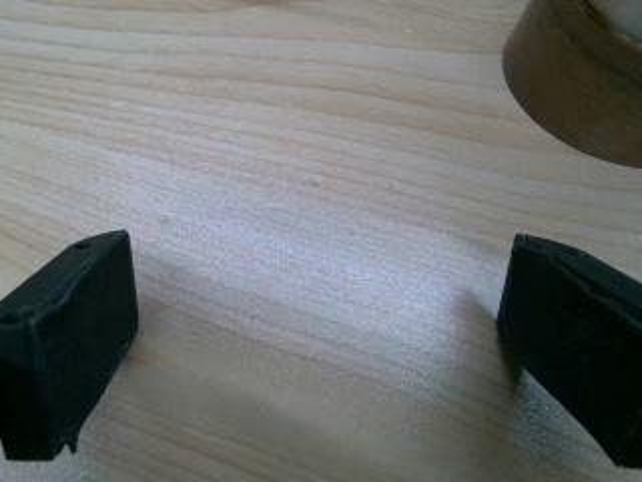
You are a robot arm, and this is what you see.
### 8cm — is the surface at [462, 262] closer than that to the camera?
no

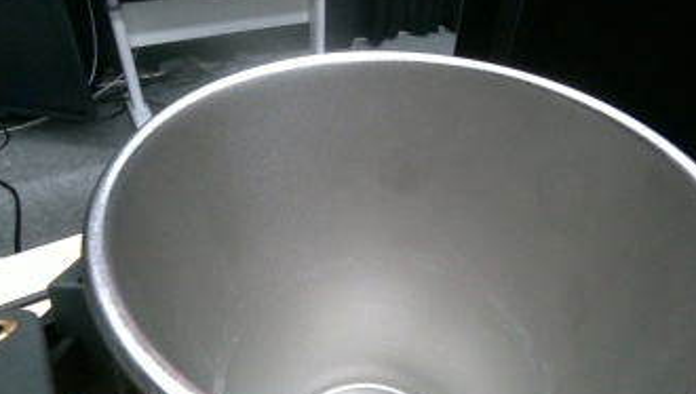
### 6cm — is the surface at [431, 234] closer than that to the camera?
no

